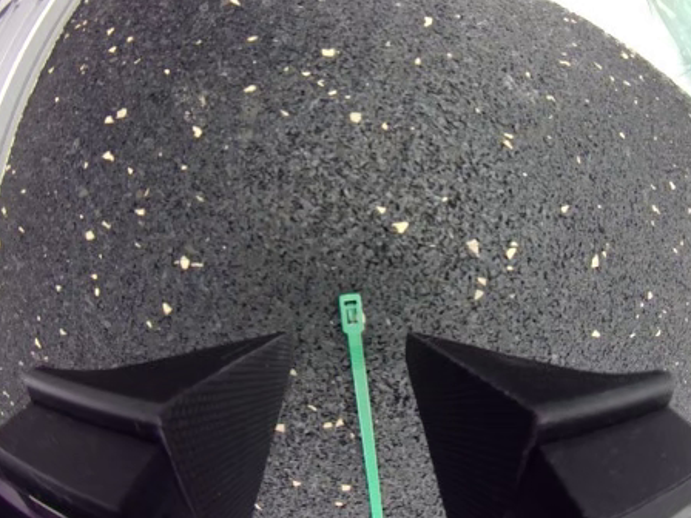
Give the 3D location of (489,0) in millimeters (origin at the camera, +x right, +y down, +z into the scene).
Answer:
(79, -141, 142)

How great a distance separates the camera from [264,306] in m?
0.138

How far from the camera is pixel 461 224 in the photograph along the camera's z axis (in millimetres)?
139

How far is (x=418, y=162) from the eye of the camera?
0.458 ft

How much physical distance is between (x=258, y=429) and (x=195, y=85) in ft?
0.478

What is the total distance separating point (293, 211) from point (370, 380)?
0.075m

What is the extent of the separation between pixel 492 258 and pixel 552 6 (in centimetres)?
16.4

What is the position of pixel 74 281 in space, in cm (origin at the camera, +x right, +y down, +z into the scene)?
(-13.5, 1.2, 13.7)

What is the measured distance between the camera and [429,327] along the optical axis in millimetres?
139

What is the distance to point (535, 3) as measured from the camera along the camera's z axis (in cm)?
14.2

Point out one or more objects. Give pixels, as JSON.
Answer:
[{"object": "tie", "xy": [364, 427]}]

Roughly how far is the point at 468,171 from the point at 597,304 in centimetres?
9.4

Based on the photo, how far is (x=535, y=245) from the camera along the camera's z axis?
0.458 ft

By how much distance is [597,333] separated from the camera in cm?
13.9

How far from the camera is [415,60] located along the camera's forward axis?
0.140 meters
